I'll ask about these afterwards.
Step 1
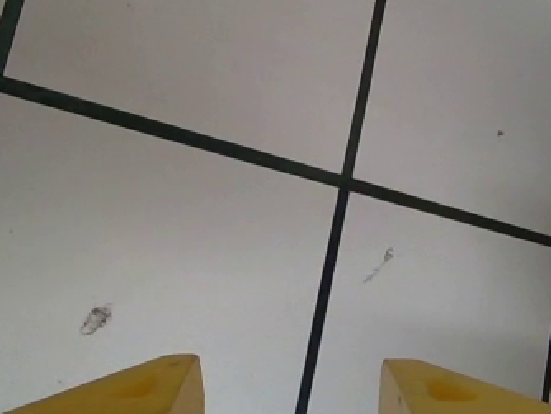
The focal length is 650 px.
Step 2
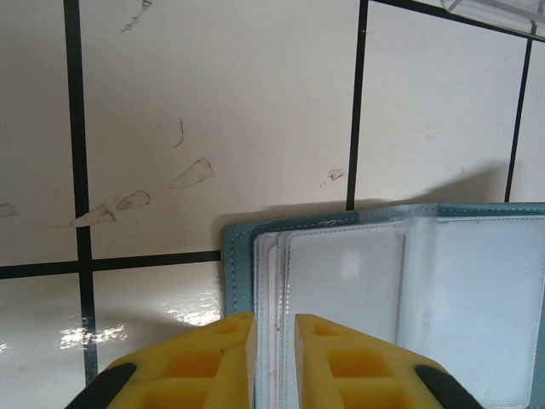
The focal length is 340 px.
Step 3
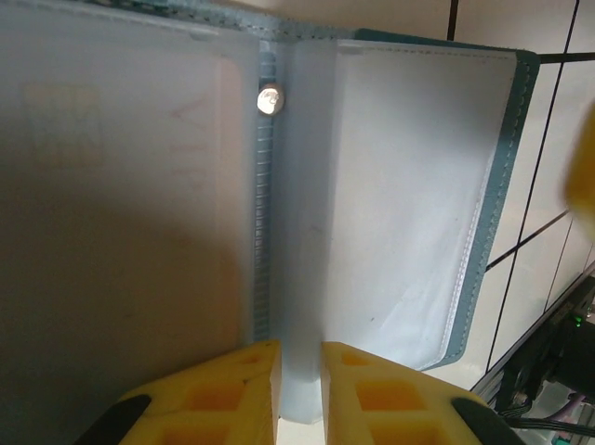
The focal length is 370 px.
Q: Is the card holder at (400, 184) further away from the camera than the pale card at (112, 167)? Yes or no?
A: Yes.
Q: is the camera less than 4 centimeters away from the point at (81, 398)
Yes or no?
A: No.
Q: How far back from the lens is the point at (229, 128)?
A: 6.7 centimeters.
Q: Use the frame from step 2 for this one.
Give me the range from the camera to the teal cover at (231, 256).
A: 12.3 centimeters.
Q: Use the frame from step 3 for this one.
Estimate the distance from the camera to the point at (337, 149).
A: 8.0 centimeters.
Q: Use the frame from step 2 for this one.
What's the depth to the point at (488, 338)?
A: 15.9 centimeters.
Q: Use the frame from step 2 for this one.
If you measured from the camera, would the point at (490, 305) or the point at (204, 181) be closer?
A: The point at (204, 181).
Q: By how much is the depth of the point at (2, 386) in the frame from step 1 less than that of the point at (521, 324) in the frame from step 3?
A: 12.4 centimeters.
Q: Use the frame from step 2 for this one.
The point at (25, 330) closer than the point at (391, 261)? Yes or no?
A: Yes.
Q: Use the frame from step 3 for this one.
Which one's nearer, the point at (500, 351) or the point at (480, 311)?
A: The point at (480, 311).
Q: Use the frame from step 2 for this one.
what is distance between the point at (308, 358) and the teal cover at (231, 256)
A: 6.2 centimeters.
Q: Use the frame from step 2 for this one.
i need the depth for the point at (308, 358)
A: 6.6 centimeters.
